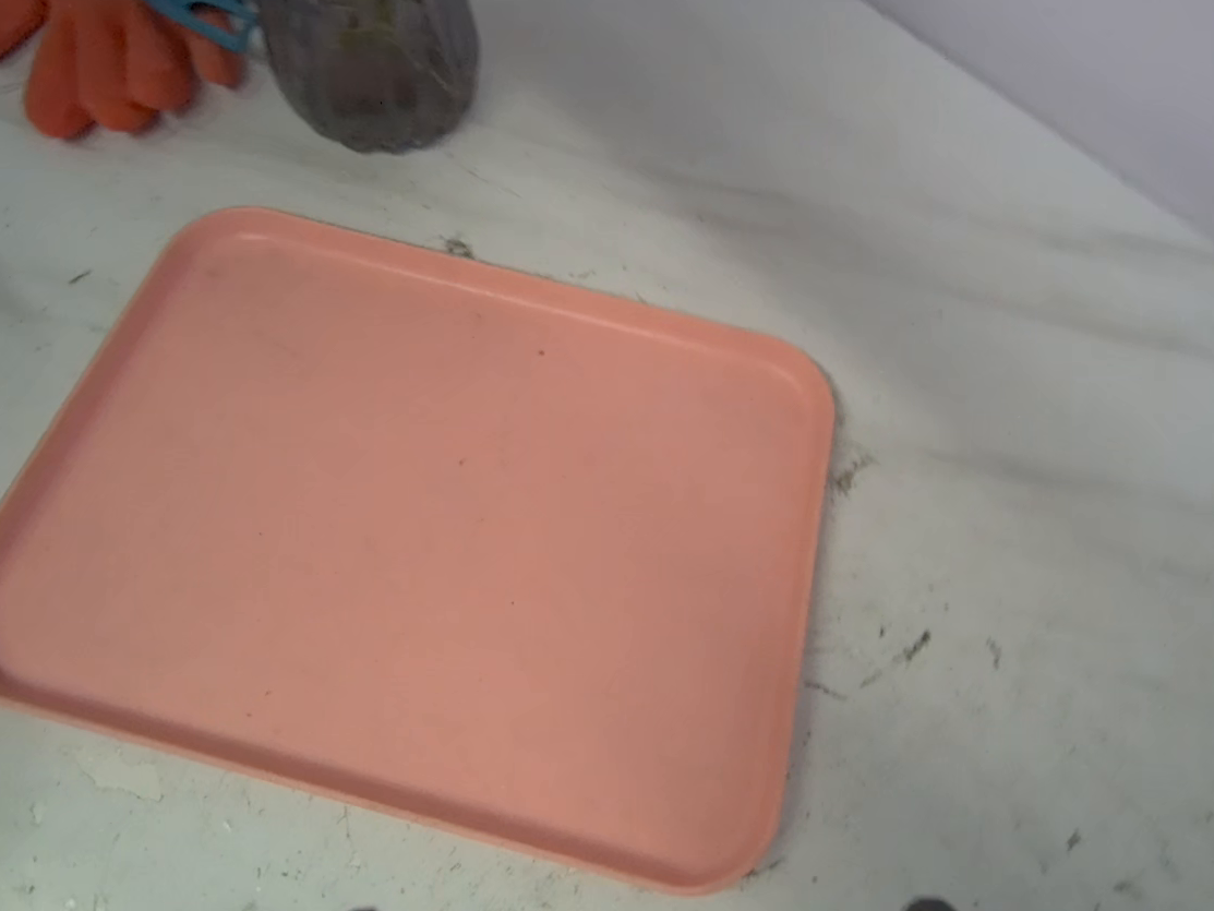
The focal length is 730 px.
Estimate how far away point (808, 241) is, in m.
0.380
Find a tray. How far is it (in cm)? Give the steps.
Position in the image: (395, 547)
Opposite edges: (50, 428), (803, 638)
Size in pixels = sqrt((803 - 50)^2 + (638 - 428)^2) = 782 px
Physical size ≈ 31.0 cm
Depth = focal length * physical size / size in pixels = 730 * 31.0 / 782 = 28.9 cm
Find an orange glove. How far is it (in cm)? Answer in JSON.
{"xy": [119, 64], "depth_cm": 36.7}
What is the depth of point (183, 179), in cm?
36.5
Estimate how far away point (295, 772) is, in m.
0.259
